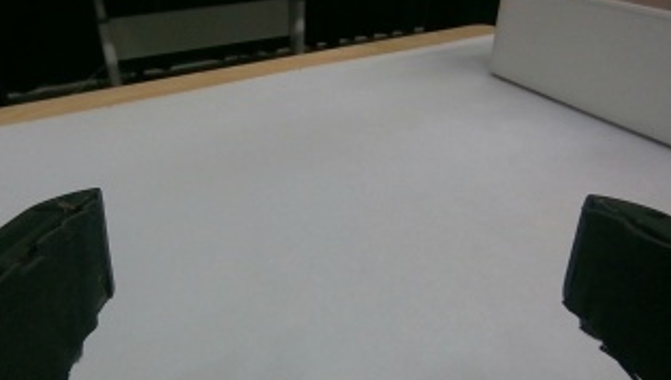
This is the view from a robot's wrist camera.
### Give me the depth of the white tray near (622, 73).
Approx. 39.1 cm.

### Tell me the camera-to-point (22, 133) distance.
Approx. 35.0 cm.

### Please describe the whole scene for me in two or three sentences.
Two dark gripper fingers reach in from the left and right edges over a pale, mostly empty surface with a light wood-coloured edge. Part of a white or light grey box-like object sits at the upper right. The background beyond the surface is mostly dark.

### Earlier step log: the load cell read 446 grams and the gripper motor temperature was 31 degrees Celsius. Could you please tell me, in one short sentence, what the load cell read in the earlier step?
The load cell read 446 grams.

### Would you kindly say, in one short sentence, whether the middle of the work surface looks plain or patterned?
The middle of the work surface looks plain.

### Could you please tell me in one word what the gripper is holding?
Nothing

